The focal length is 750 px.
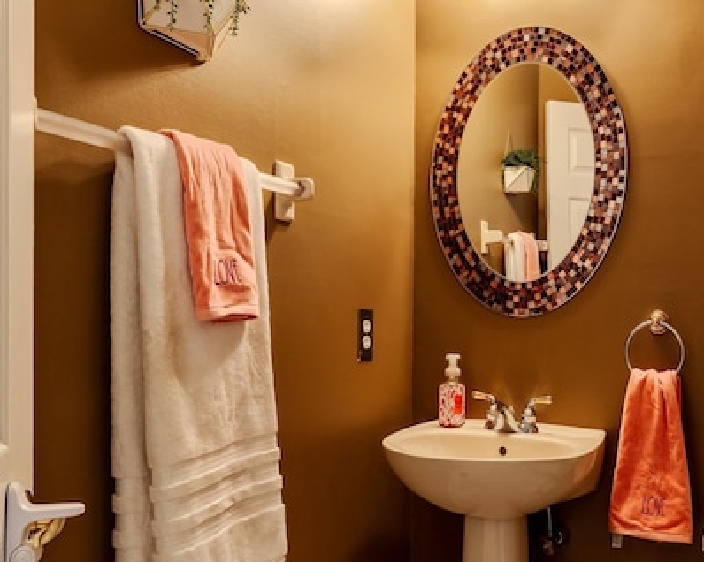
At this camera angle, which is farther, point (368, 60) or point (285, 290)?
point (368, 60)

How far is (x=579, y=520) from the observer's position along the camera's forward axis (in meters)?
1.97

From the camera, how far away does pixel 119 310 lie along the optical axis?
1165 millimetres

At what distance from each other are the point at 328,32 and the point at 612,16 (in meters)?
0.77

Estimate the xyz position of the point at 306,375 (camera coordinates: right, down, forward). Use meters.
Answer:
(-0.10, 0.22, 1.72)

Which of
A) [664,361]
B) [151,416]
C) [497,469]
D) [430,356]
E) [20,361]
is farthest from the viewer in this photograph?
[430,356]

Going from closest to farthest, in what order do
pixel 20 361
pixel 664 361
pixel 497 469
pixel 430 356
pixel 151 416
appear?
pixel 20 361 → pixel 151 416 → pixel 497 469 → pixel 664 361 → pixel 430 356

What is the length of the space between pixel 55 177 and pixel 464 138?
133 cm

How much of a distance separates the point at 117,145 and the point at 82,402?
0.39 metres

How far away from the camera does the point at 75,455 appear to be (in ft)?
3.73

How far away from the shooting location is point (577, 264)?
2.00m

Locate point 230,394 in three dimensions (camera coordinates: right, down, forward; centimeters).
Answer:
(-21, 20, 131)

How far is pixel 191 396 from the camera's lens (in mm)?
1217

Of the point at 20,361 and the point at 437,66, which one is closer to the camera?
the point at 20,361

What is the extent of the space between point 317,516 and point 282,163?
2.68 ft

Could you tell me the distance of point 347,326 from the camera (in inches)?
74.8

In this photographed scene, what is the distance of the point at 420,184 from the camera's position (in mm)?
2272

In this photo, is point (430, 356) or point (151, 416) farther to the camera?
point (430, 356)

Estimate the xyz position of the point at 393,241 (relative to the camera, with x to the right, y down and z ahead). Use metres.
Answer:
(0.12, -0.11, 2.15)

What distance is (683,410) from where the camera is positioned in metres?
1.84

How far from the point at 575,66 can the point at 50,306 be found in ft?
4.99

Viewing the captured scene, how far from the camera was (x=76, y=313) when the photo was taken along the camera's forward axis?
115 cm

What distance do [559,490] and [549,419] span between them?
15.8 inches
